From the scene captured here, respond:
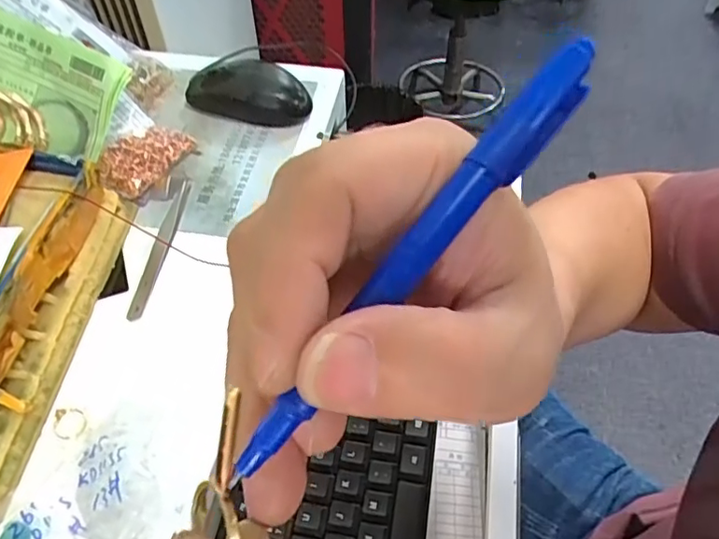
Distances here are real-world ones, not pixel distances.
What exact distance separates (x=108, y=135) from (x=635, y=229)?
1.293 feet

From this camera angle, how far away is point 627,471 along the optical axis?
1.846ft

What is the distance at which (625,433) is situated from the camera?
1071 mm

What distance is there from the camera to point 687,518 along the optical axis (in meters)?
0.335

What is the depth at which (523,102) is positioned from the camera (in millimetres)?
138

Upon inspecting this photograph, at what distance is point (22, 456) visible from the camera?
0.306 m

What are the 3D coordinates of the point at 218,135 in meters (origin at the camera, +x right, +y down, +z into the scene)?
(-0.121, -0.114, 0.478)

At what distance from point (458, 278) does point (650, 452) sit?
108.8 cm

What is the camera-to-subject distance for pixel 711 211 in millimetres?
299

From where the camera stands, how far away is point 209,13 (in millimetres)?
894

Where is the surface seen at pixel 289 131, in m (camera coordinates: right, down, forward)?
(-0.059, -0.116, 0.471)

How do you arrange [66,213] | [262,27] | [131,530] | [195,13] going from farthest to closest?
[262,27], [195,13], [66,213], [131,530]

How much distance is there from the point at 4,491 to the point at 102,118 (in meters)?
0.266

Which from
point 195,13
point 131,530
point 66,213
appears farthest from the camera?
point 195,13

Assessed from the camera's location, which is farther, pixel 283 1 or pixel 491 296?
pixel 283 1

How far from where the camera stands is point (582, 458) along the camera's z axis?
54.7 cm

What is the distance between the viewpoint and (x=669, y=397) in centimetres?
109.1

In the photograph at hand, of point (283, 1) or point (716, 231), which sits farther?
point (283, 1)

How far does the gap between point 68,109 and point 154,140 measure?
0.066 metres

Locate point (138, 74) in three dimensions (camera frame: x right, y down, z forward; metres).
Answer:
(-0.200, -0.177, 0.507)

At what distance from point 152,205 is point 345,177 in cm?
34.5

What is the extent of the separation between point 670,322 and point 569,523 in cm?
24.4

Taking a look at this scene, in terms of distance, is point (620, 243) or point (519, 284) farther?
point (620, 243)
